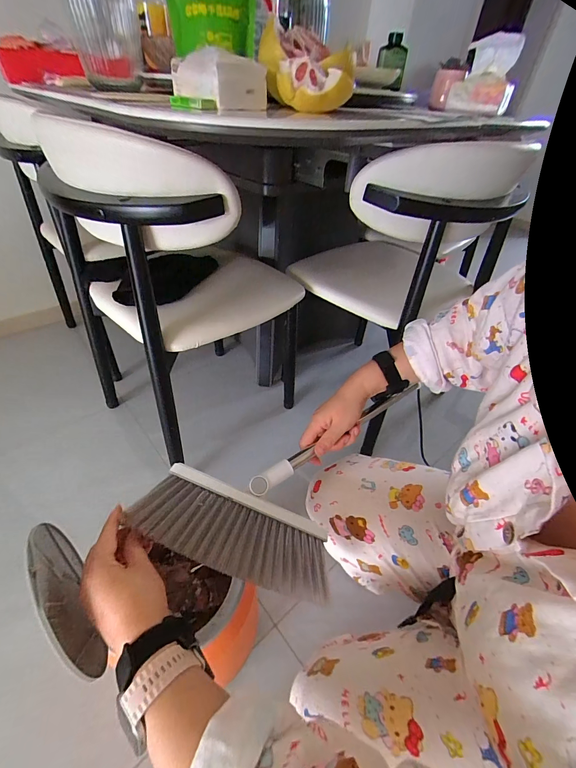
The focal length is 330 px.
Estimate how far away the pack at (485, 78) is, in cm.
72.4
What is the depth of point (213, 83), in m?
0.446
